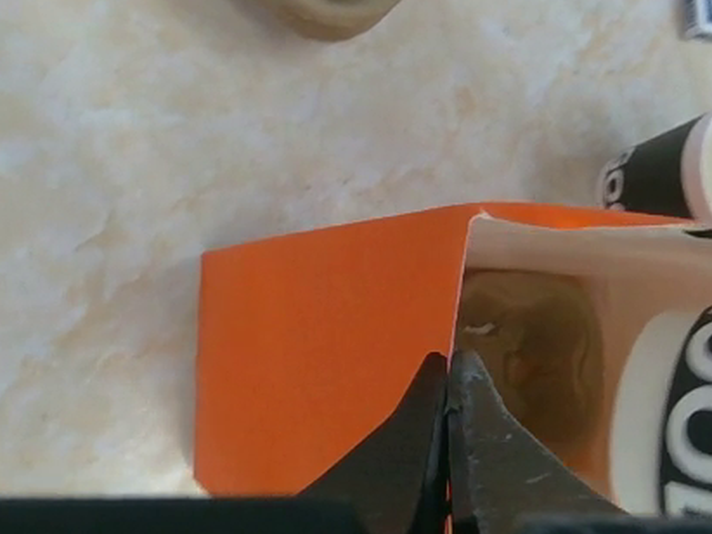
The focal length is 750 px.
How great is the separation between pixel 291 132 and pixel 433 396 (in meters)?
0.317

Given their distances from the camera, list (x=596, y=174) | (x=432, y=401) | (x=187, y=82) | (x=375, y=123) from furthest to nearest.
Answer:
(x=596, y=174)
(x=375, y=123)
(x=187, y=82)
(x=432, y=401)

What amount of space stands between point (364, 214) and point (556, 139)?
0.463 feet

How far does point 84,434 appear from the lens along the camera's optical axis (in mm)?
374

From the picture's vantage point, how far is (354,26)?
0.357m

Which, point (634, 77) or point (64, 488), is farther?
point (634, 77)

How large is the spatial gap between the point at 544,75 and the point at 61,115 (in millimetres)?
281

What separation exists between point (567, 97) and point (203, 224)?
0.245 metres

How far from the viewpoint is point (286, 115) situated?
415 mm

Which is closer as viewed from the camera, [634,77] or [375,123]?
[375,123]

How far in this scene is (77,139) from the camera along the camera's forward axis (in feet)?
1.251

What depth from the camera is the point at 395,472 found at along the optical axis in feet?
0.283

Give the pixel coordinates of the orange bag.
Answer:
(310, 325)

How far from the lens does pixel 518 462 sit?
0.088 metres

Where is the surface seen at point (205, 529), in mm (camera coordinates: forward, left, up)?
(34, 7, -12)

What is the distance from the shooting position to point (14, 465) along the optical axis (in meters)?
0.364

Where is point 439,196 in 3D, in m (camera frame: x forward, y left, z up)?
(0.441, -0.050, 0.041)

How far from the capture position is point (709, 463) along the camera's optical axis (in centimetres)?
15.0
